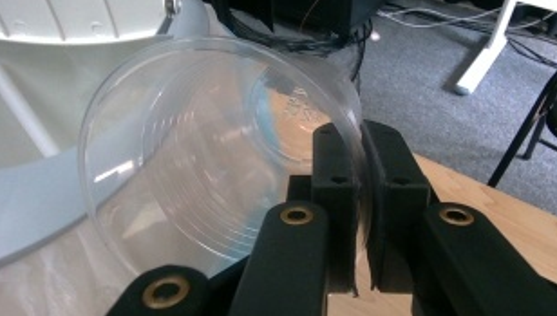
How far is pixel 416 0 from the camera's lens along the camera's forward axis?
198.6 centimetres

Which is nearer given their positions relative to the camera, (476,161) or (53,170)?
(53,170)

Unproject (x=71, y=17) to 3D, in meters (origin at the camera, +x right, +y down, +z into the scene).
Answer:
(-0.119, -0.082, 0.233)

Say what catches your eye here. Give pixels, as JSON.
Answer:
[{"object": "clear plastic cup", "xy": [210, 165]}]

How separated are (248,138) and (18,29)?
166mm

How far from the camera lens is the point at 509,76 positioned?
5.004ft

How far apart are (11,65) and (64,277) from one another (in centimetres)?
21.2

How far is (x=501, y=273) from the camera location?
0.055 meters

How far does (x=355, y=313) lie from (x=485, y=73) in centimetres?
151.8

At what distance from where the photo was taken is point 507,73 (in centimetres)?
154.4

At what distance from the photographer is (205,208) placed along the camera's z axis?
179mm

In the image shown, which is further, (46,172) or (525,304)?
(46,172)

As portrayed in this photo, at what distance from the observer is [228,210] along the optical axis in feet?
0.587

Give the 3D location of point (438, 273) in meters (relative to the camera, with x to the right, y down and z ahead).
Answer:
(0.026, 0.019, 0.063)

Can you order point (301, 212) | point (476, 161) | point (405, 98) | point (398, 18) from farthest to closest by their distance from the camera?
point (398, 18)
point (405, 98)
point (476, 161)
point (301, 212)

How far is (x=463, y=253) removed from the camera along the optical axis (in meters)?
0.059

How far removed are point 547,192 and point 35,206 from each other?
1.327 metres

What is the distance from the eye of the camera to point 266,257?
63mm
